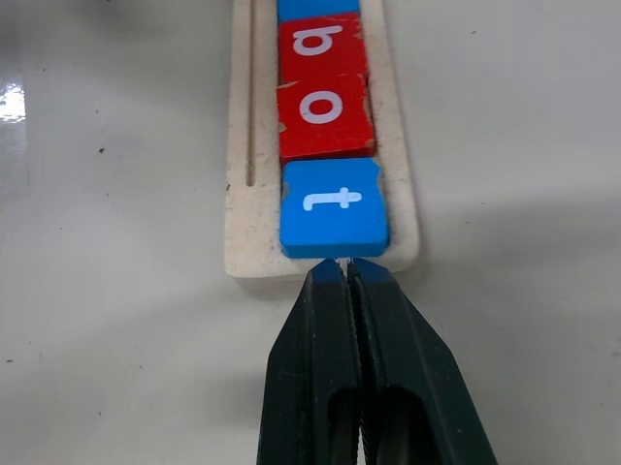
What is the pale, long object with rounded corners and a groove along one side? A wooden letter tile holder
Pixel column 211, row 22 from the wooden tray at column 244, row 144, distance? ~67 millimeters
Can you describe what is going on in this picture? A dark gripper with its jaws together points at a pale wooden holder containing a row of red and blue tiles with white letters. The tiles look worn, with chipped edges. The holder rests on a light, smooth surface with a few dark specks.
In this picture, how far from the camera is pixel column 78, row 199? ~139 millimeters
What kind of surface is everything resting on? A smooth, off-white surface
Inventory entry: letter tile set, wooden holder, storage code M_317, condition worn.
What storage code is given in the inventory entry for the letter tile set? The storage code is M_317.
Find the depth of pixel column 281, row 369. ~64 millimeters
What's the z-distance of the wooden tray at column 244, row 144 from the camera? ~135 millimeters
